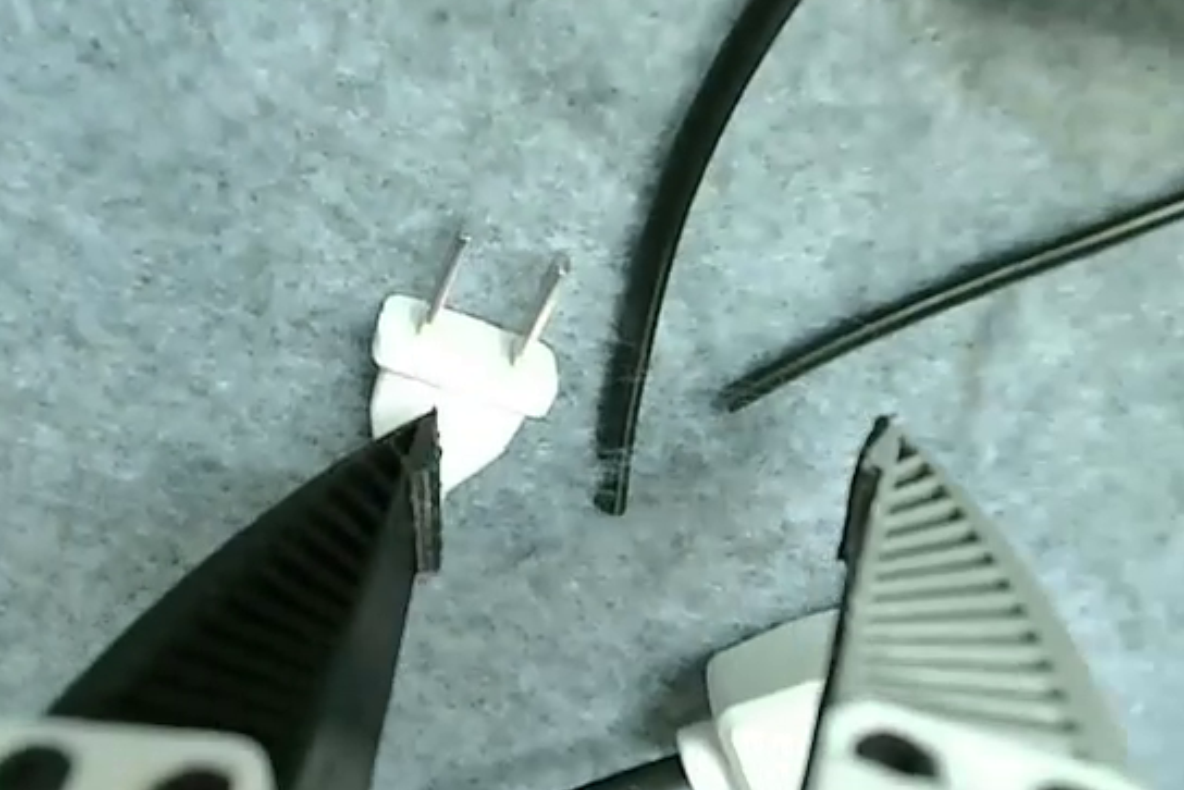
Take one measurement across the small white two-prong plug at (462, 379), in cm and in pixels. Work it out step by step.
Physical size: about 2.4 cm
Edge pixels: (378, 377), (558, 383)
Size in the image = sqrt((558 - 378)^2 + (383 - 377)^2) = 180 px
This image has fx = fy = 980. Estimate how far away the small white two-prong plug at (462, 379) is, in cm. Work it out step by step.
Depth = focal length * physical size / size in the image = 980 * 2.4 / 180 = 13.1 cm
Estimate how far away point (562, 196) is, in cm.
12.3
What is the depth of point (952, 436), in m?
0.14
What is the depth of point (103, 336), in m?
0.13
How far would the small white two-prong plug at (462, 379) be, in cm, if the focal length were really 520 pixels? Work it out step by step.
Depth = focal length * physical size / size in the image = 520 * 2.4 / 180 = 6.9 cm
